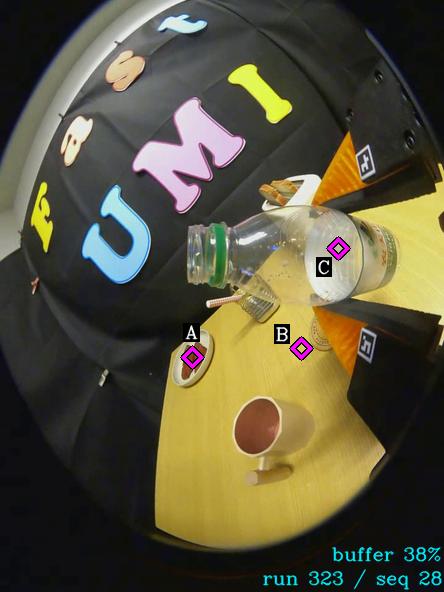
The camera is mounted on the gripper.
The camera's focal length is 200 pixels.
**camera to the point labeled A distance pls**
roughly 635 mm

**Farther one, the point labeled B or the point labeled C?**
the point labeled B

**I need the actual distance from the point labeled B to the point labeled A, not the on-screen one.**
roughly 420 mm

